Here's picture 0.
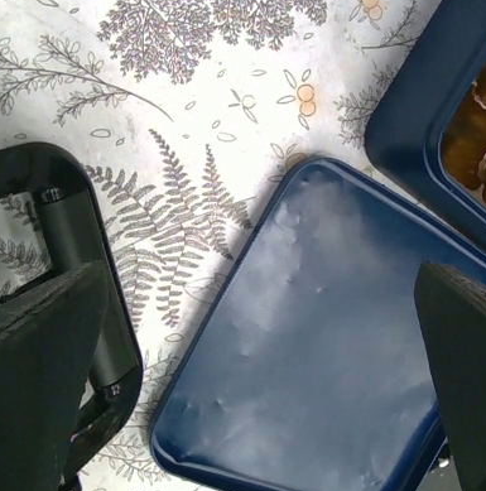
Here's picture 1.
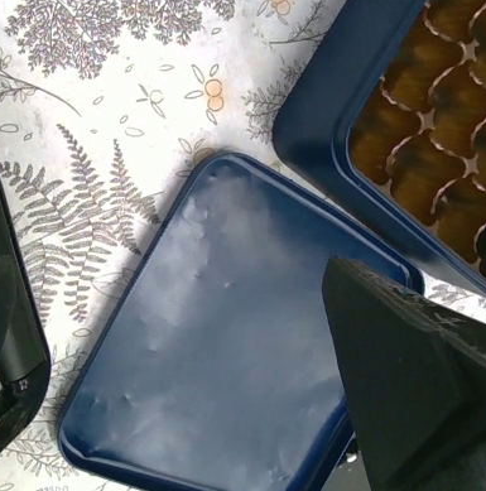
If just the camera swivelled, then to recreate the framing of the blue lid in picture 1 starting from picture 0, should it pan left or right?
Right.
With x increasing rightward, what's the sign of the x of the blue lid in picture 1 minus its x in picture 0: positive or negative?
Negative.
